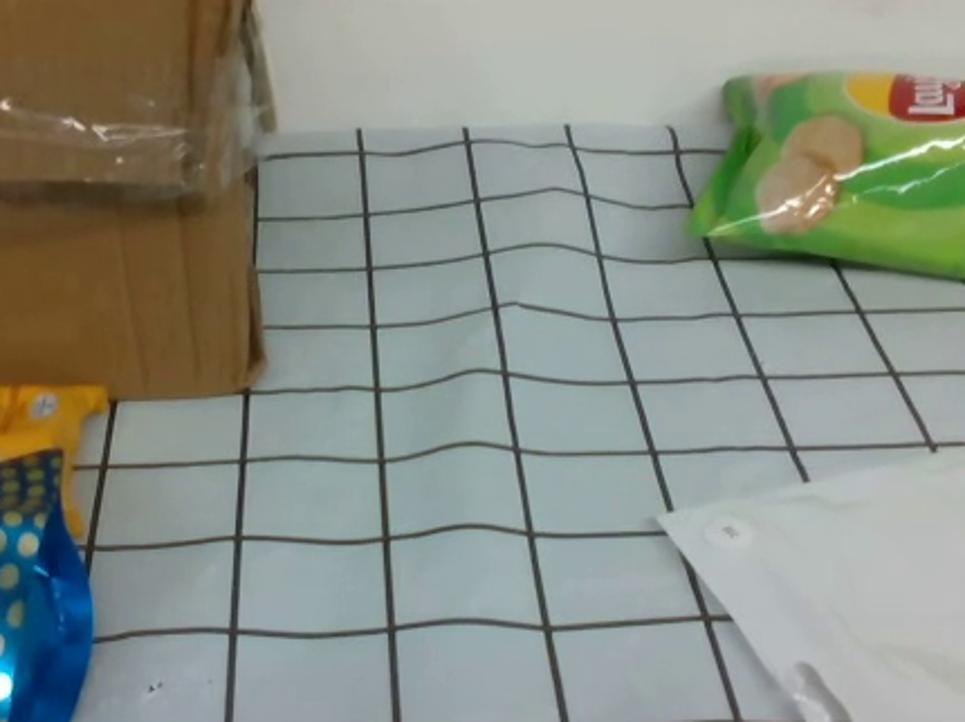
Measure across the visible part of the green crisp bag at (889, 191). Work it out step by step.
Physical size ~ 7.6 cm
Endpoints: (888, 266), (892, 75)
Apparent size = sqrt((892 - 888)**2 + (266 - 75)**2) = 191 px
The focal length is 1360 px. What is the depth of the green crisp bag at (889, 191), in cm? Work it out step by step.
Depth = focal length * physical size / apparent size = 1360 * 7.6 / 191 = 54.1 cm
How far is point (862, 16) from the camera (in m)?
0.605
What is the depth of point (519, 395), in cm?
50.9
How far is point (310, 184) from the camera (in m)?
0.613
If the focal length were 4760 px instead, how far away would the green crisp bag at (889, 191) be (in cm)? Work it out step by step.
Depth = focal length * physical size / apparent size = 4760 * 7.6 / 191 = 189.4 cm
